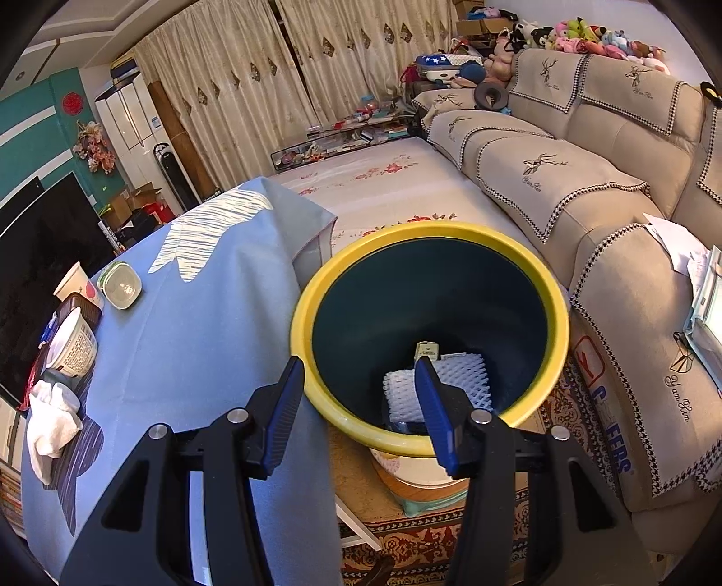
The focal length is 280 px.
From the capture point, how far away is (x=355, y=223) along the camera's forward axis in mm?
1251

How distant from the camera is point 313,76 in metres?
1.974

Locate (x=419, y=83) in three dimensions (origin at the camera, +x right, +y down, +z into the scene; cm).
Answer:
(47.2, -162.6, 162.7)

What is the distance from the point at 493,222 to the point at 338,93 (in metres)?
2.122

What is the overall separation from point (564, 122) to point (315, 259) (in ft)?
4.838

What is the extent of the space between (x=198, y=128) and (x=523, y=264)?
117.77 inches

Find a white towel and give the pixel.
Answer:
(52, 419)

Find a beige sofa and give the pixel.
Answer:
[587,180]

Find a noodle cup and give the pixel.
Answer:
(72, 347)

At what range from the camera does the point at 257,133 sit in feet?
7.276

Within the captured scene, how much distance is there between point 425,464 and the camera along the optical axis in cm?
33.4

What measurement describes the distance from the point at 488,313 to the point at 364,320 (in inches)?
5.77

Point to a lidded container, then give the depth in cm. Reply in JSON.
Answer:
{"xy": [120, 286], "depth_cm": 23.8}

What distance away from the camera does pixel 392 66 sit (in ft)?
6.108

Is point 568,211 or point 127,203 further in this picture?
point 127,203

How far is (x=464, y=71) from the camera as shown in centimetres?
138.5

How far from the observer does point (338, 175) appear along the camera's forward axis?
1.752 metres

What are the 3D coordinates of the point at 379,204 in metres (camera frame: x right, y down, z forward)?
(0.107, -0.453, 1.327)

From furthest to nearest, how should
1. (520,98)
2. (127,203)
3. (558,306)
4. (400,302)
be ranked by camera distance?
(127,203), (520,98), (400,302), (558,306)

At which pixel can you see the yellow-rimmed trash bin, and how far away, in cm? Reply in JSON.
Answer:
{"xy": [312, 307], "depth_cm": 25.3}

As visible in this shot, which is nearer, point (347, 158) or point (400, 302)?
point (400, 302)

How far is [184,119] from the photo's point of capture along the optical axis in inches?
76.32
